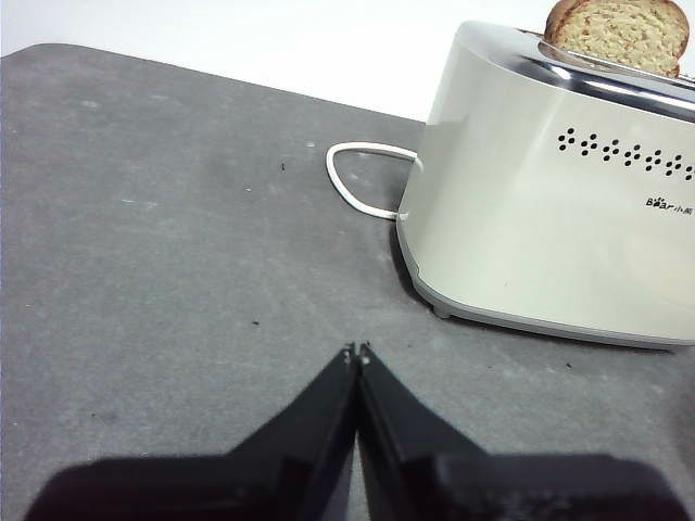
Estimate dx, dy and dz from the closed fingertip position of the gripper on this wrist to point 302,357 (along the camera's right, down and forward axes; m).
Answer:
(-0.033, 0.029, 0.177)

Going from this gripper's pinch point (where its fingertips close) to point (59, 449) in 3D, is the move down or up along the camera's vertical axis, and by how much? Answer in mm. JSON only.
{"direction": "down", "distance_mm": 55}

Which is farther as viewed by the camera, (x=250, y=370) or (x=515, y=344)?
(x=515, y=344)

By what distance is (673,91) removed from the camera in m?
0.269

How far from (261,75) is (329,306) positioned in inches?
20.21

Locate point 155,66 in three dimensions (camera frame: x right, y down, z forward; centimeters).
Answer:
(-28.1, -27.4, 69.7)

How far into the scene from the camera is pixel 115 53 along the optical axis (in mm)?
705

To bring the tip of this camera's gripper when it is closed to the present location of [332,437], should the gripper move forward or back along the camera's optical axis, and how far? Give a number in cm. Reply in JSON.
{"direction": "back", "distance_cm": 3.4}

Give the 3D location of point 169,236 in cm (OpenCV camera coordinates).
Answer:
(-13.9, -1.9, 37.1)

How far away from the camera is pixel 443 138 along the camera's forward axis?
1.098ft

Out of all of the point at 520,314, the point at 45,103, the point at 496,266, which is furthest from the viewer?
the point at 45,103

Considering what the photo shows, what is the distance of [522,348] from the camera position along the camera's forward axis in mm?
355

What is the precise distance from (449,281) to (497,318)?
0.152ft

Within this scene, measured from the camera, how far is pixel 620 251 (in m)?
0.316

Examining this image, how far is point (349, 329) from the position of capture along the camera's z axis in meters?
0.330

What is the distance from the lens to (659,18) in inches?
13.23

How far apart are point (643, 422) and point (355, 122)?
51.8 centimetres

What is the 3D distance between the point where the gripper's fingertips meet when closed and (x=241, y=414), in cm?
15.6

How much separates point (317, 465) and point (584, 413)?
29.2 centimetres

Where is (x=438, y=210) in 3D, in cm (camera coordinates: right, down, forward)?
(5.6, -3.5, 33.2)

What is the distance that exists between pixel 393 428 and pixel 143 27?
29.89 inches

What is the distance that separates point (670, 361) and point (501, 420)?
7.15 inches

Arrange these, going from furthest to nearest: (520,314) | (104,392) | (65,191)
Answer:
(65,191) → (520,314) → (104,392)

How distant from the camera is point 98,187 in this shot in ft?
1.325

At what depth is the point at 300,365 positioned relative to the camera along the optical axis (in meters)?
0.295

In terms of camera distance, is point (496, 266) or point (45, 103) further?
point (45, 103)
